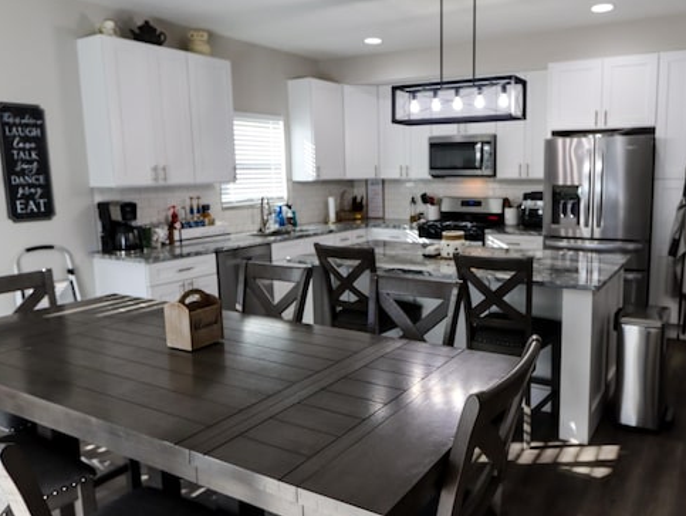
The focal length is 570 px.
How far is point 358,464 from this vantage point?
1.23 metres

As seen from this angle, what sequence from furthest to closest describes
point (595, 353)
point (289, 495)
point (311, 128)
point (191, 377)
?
1. point (311, 128)
2. point (595, 353)
3. point (191, 377)
4. point (289, 495)

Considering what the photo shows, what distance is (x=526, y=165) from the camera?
542 centimetres

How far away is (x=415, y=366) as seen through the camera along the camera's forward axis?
72.6 inches

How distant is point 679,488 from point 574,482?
46cm

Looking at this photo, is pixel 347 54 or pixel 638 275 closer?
pixel 638 275

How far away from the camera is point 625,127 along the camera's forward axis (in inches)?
186

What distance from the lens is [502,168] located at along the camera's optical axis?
219 inches

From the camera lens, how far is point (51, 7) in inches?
154

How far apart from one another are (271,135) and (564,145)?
280 centimetres

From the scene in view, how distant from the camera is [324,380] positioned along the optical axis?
1.74m

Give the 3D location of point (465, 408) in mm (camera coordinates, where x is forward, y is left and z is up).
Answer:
(1203, -258, -317)

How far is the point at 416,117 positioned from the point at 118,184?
2128 millimetres

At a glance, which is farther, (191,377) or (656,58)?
(656,58)

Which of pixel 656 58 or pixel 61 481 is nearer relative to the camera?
pixel 61 481

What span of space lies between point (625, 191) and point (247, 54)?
3.58 metres

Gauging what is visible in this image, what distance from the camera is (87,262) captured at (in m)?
4.25

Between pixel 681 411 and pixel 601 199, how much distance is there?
1.93 m

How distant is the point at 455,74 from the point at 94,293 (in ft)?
12.5

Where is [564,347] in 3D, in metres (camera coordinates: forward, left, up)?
(2.95, -1.16, -0.47)

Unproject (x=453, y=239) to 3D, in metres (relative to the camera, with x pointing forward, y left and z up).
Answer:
(3.75, -0.73, 0.12)

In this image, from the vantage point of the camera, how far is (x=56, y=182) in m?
4.03

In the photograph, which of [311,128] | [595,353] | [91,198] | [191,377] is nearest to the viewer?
[191,377]
